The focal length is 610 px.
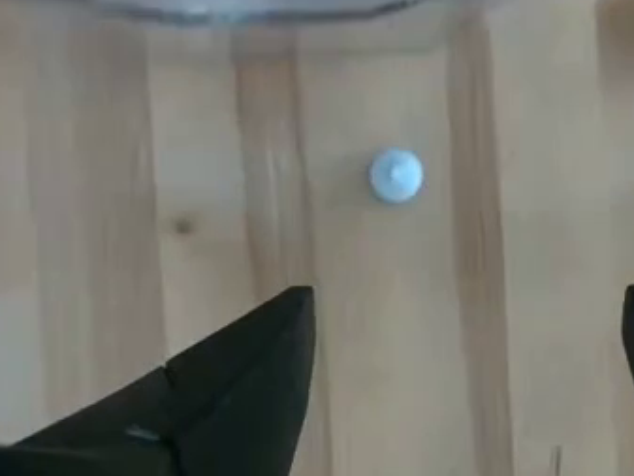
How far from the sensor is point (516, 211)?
235 mm

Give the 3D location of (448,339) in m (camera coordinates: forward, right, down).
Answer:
(0.240, 0.053, 0.040)

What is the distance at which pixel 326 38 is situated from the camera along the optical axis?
9.20 inches

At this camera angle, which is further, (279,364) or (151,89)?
(151,89)

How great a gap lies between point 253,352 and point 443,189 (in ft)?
0.551

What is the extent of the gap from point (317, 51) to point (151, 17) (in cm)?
6.1

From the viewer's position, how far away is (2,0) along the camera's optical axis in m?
0.238

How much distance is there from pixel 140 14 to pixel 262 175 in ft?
0.241

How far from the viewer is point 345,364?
242 mm

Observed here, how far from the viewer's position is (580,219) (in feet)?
0.767

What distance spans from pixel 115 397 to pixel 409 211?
0.176 m

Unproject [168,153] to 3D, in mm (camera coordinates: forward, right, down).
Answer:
(239, -54, -32)

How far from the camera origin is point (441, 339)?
0.240m

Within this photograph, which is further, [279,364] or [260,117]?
[260,117]

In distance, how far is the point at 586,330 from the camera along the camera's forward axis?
0.777 feet

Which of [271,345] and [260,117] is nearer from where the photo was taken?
[271,345]

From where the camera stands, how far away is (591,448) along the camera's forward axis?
240mm

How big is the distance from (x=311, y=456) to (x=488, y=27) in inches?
7.15

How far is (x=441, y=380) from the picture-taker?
9.48 inches

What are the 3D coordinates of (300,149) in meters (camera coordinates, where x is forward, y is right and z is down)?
(0.237, -0.005, -0.034)

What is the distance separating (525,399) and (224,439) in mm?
198
